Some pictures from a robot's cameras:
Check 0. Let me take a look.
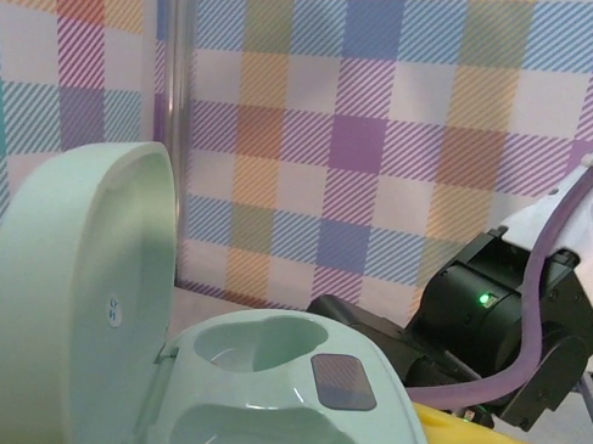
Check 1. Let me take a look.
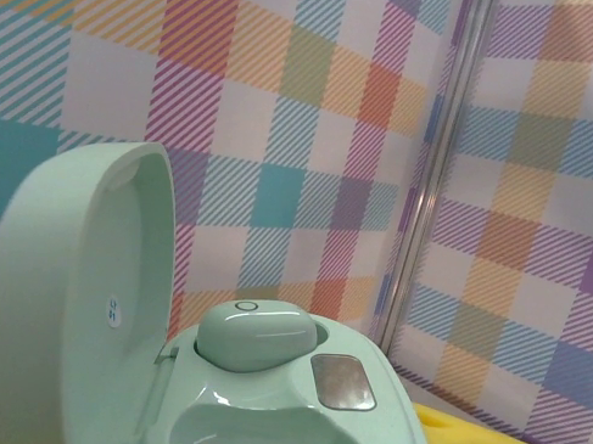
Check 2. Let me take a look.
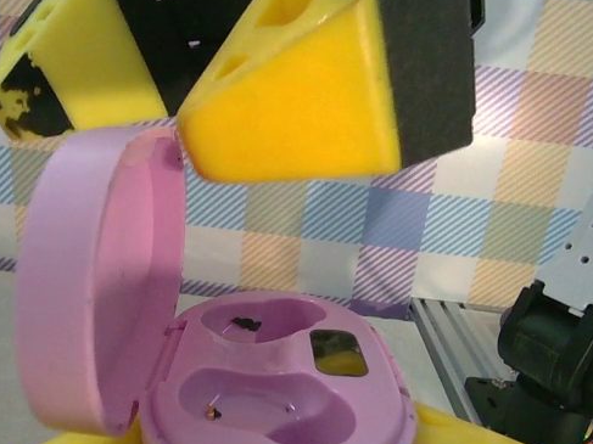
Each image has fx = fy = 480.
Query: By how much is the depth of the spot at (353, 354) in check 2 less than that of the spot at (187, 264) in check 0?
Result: 879 mm.
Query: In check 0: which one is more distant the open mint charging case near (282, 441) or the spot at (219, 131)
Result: The spot at (219, 131).
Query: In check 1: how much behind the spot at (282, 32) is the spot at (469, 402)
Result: 290 mm.
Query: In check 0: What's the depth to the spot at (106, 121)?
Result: 740 mm.
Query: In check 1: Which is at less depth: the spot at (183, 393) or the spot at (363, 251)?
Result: The spot at (183, 393).
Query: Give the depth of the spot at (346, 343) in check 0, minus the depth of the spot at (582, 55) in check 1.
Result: -715 mm.
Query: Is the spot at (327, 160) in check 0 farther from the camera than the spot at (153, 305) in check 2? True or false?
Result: True.
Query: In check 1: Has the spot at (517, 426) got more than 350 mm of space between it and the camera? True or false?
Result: True.
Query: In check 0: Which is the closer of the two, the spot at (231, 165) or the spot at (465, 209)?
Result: The spot at (465, 209).
